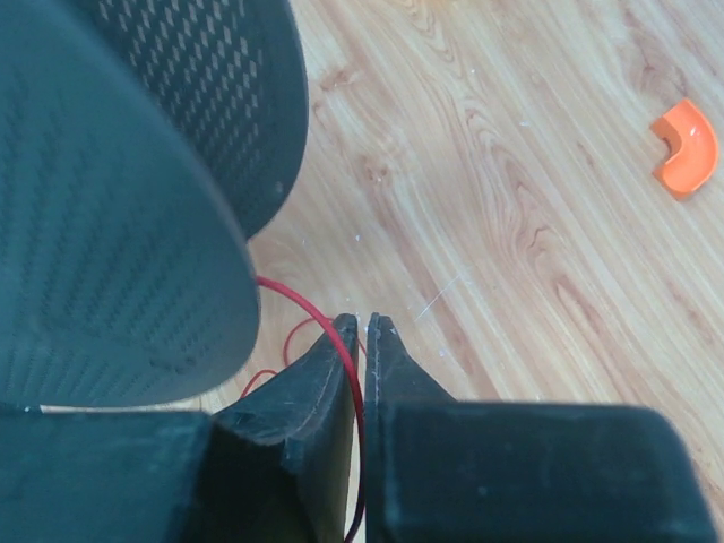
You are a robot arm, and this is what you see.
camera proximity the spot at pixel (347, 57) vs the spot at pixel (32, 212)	spot at pixel (32, 212)
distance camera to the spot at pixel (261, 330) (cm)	34
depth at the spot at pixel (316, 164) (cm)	38
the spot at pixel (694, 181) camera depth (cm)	38
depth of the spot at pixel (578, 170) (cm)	39
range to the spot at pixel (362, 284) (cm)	35
